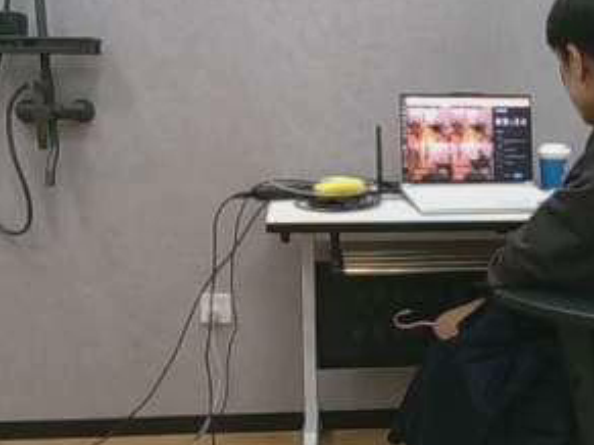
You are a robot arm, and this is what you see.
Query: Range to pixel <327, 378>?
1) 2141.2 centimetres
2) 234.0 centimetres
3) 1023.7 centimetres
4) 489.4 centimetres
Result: 2
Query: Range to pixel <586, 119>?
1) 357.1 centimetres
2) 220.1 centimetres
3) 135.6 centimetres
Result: 3
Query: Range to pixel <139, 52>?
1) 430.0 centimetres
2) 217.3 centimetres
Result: 2
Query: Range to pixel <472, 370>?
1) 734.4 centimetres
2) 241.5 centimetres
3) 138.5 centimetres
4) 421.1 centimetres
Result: 3
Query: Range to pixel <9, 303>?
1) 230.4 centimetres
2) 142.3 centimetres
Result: 1
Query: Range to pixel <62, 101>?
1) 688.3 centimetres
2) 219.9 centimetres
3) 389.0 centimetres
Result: 2
